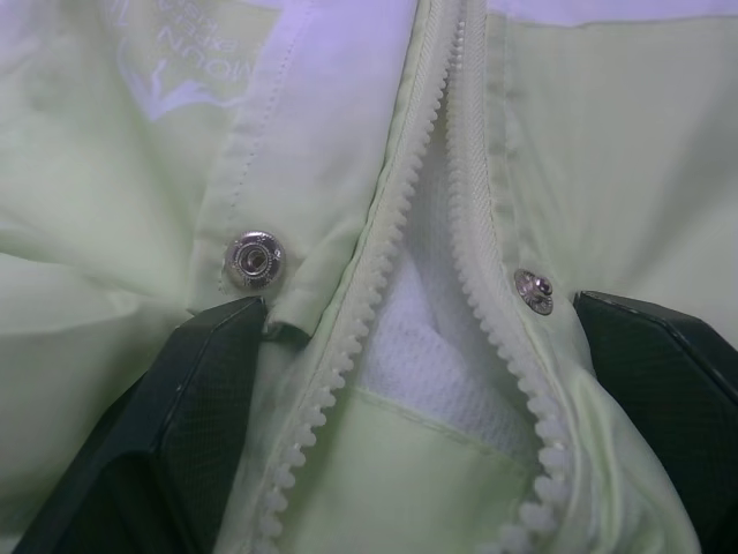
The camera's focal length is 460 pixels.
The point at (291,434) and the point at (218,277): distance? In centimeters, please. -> About 3.8cm, straight-line.
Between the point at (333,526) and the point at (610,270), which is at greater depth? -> The farther one is the point at (610,270).
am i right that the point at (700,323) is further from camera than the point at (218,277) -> no
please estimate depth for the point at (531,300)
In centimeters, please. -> 8.9cm or so.
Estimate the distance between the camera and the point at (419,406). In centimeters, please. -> 8.2cm or so.
